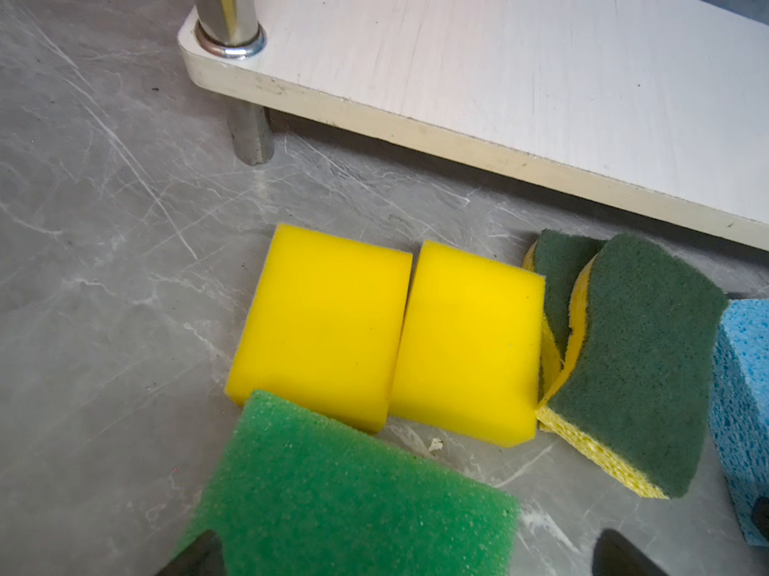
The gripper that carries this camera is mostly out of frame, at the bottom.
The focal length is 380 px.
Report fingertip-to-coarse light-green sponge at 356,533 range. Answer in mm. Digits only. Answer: 51
